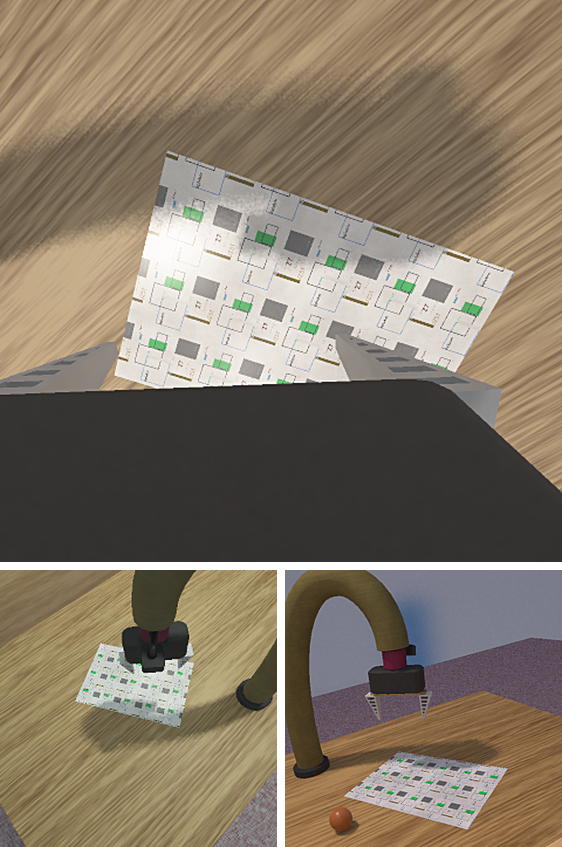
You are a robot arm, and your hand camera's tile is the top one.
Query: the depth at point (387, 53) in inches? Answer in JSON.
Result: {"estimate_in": 9}
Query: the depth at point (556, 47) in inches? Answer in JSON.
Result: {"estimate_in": 9}
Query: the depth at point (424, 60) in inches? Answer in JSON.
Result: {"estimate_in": 9}
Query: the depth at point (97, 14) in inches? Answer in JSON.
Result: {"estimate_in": 8}
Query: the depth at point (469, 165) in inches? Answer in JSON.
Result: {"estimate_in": 10}
